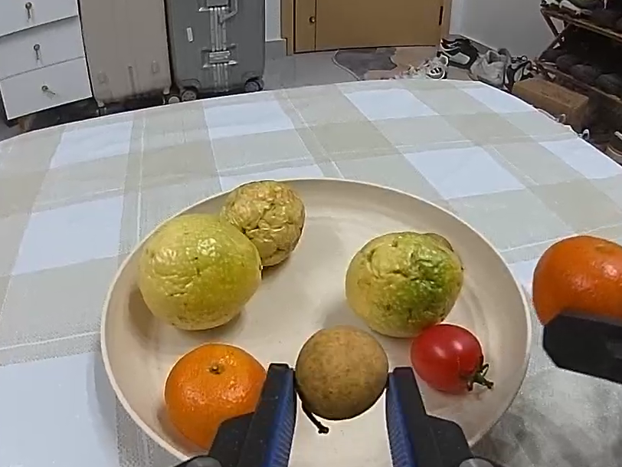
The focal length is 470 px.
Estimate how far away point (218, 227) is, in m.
0.26
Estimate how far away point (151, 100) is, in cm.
202.7
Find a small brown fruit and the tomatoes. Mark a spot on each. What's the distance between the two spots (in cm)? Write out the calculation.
Small brown fruit: at (340, 373), depth ≈ 12.1 cm
Tomatoes: at (448, 358), depth ≈ 24.0 cm
Offset in the image plane ≈ 6.1 cm
Depth offset = 24.0 - 12.1 = 11.9 cm
Total distance = √(offset in the image plane² + depth offset²) = √(6.1² + 11.9²) = 13.4 cm
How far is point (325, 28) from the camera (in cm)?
317.8
